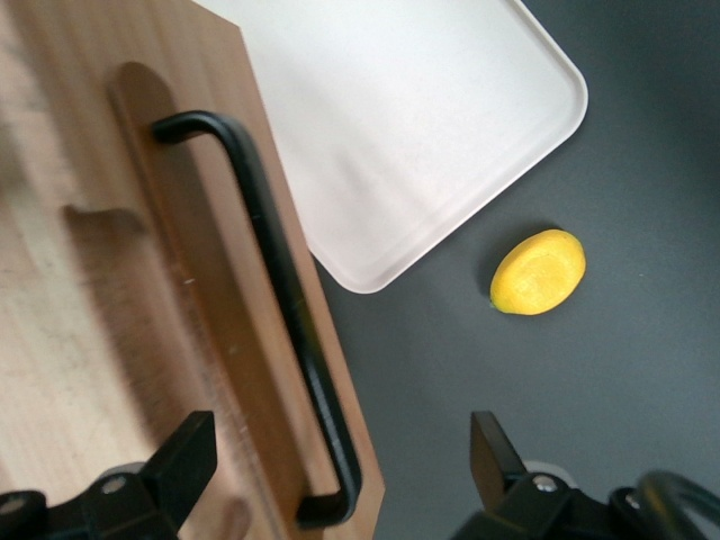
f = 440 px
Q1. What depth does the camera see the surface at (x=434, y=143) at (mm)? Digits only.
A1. 374

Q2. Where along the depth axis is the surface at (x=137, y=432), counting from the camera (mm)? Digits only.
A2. 135

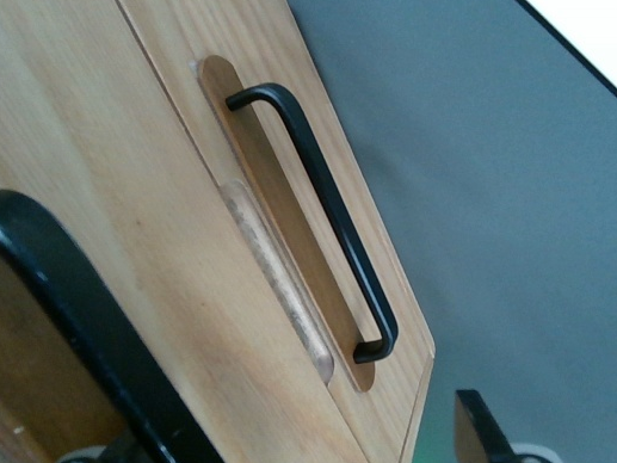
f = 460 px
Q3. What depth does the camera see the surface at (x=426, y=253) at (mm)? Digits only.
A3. 374

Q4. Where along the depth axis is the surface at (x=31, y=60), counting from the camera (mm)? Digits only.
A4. 156

